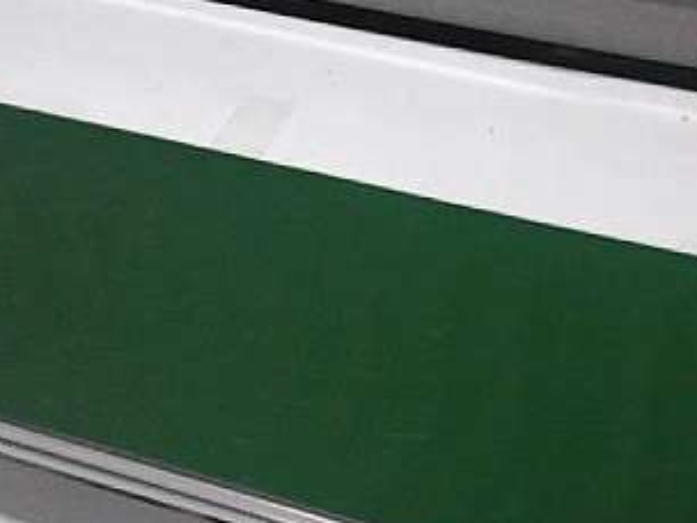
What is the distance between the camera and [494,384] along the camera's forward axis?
0.381m

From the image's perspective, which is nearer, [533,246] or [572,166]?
[533,246]

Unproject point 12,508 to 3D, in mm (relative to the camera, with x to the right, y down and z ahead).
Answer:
(-130, 97, 458)

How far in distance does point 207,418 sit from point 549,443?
0.376 feet

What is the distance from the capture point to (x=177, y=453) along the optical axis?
1.230 ft

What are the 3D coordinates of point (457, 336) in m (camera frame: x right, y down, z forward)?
(0.038, 0.026, 0.398)

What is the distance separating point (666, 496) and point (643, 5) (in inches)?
12.50

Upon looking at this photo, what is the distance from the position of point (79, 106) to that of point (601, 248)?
332 mm

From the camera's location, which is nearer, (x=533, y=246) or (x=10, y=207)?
(x=533, y=246)

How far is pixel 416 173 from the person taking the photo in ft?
1.881

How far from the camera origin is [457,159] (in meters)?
0.577

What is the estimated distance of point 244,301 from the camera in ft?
1.387

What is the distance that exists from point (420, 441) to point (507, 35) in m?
0.328

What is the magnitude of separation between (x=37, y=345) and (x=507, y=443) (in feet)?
0.567

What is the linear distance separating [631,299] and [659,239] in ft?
0.426

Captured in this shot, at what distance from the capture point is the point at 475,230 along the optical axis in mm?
435

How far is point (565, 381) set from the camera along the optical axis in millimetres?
378

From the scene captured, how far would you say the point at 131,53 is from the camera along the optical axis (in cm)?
66.9

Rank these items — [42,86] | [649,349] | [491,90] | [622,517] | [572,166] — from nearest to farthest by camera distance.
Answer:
[622,517] < [649,349] < [572,166] < [491,90] < [42,86]

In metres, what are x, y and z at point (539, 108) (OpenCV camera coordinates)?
(0.101, -0.081, 0.598)

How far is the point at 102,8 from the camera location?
70.4 cm

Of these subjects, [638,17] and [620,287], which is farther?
[638,17]

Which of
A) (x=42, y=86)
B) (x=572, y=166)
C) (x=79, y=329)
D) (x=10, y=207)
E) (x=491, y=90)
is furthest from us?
(x=42, y=86)
